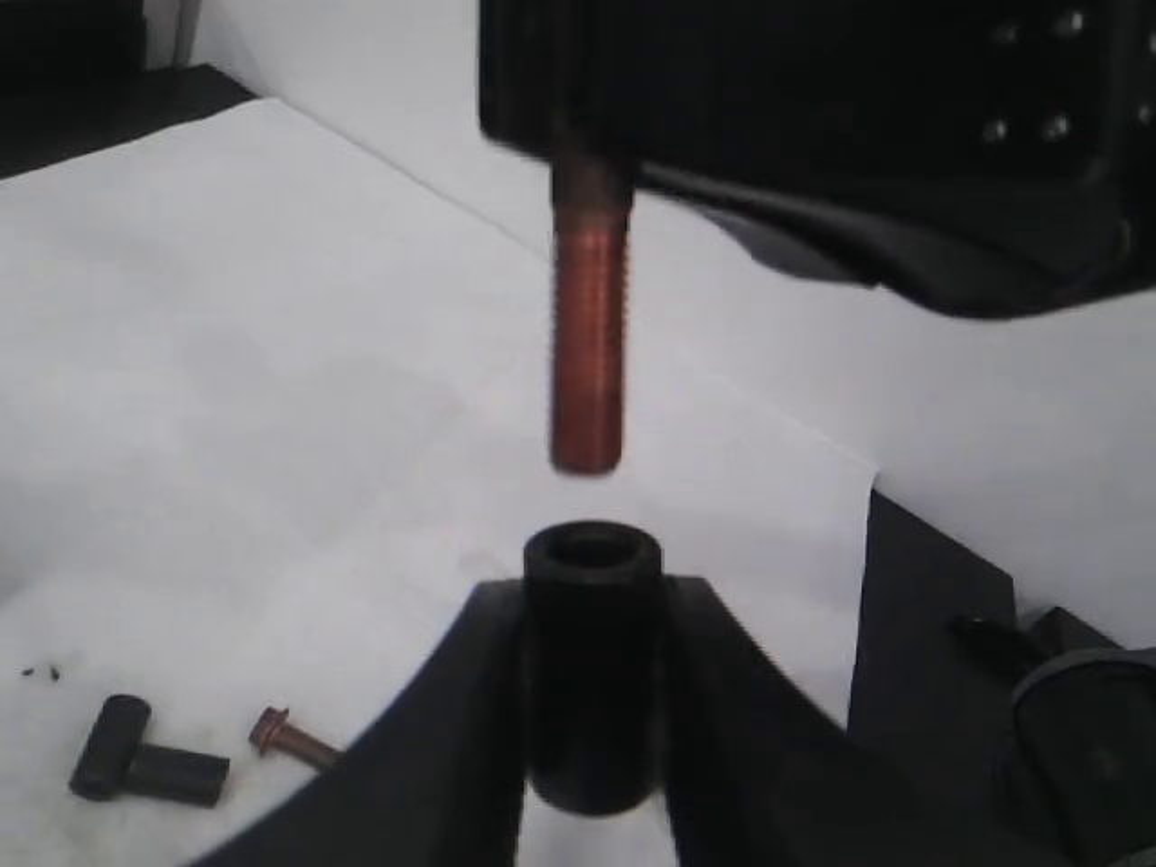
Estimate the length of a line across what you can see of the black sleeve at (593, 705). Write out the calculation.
Real size ≈ 3.4 cm
Edges: (593, 521), (593, 815)
Size in pixels = 815 - 521 = 294 px
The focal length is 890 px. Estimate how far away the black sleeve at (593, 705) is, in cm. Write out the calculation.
Depth = focal length * real size / size in pixels = 890 * 3.4 / 294 = 10.3 cm
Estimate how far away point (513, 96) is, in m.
0.116
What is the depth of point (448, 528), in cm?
48.3
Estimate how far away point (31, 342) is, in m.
0.456
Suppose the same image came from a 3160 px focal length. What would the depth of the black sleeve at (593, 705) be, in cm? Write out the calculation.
Depth = focal length * real size / size in pixels = 3160 * 3.4 / 294 = 36.5 cm
